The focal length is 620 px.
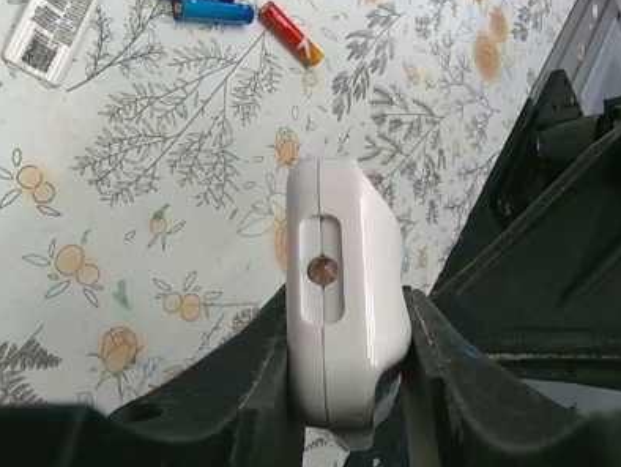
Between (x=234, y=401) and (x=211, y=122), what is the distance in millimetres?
248

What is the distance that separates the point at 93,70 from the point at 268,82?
97 millimetres

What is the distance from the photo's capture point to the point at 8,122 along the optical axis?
25.0 centimetres

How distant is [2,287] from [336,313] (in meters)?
0.189

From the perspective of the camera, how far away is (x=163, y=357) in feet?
0.945

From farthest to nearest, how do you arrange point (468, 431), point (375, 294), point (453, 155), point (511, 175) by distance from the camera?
1. point (511, 175)
2. point (453, 155)
3. point (375, 294)
4. point (468, 431)

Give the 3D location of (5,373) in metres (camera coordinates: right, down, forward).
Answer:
(-0.115, 0.053, 0.244)

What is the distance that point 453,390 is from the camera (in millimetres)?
83

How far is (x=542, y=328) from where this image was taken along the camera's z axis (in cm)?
14.5

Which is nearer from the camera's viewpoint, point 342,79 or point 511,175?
point 342,79

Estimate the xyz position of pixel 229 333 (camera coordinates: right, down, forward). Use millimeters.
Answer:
(-40, 50, 313)

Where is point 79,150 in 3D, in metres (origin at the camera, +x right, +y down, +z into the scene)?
(-0.097, -0.035, 0.268)

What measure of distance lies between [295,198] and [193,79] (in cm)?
21.7

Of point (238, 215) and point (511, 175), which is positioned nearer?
point (238, 215)

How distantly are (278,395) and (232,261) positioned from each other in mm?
228

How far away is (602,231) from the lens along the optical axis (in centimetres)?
15.5

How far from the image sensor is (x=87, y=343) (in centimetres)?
26.6

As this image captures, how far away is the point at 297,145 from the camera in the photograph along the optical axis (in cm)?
35.1

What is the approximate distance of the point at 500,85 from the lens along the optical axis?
20.03 inches

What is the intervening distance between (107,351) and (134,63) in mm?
128

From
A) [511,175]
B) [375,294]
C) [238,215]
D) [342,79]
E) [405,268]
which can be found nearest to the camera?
[375,294]

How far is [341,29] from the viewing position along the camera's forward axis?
1.251 feet

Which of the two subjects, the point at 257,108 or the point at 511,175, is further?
the point at 511,175
